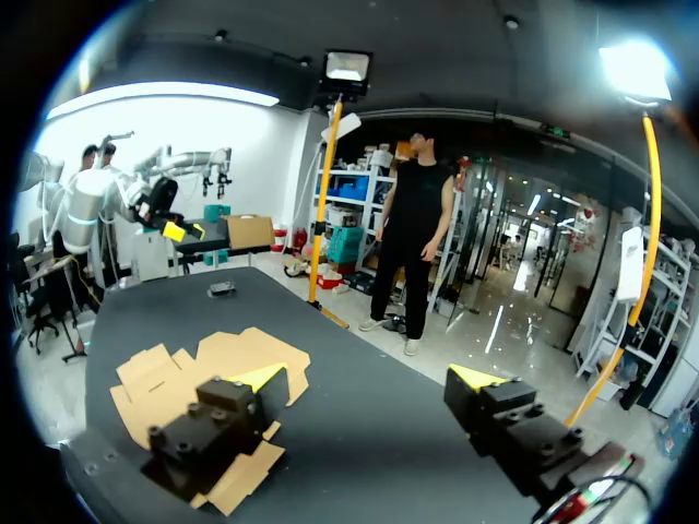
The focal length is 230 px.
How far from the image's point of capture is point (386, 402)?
38.7 cm

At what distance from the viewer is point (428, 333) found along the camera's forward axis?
2.109 metres

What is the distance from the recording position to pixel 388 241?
5.599 ft

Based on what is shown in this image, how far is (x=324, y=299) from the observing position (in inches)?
95.62

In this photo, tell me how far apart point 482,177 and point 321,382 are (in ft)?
8.439

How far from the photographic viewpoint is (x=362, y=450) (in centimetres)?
28.0

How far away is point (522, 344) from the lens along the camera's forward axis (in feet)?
6.852

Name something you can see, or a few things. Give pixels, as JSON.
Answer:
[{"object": "cardboard", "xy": [165, 377]}]

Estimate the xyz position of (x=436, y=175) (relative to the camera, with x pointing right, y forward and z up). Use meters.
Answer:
(0.487, 1.406, 0.722)

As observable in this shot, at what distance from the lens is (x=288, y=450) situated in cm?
25.3

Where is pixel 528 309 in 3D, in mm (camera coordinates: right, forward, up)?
(2788, 3190, -505)

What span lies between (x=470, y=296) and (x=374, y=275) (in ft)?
5.064

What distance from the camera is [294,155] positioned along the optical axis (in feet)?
10.603

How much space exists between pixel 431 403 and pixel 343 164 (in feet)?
11.982

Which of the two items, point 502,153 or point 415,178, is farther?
point 502,153

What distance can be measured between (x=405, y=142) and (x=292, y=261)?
91.57 inches

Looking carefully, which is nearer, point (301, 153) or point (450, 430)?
point (450, 430)

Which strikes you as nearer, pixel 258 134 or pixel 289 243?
pixel 258 134
